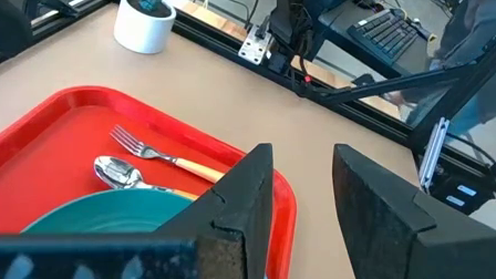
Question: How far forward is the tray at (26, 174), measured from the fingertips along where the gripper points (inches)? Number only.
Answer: 10.4

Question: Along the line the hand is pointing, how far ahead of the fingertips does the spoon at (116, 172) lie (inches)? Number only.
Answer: 11.9

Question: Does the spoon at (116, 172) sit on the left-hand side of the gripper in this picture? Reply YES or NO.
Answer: YES.

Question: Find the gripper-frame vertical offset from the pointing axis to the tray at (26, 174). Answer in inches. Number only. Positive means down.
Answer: 6.8

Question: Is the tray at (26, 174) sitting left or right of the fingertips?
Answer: left

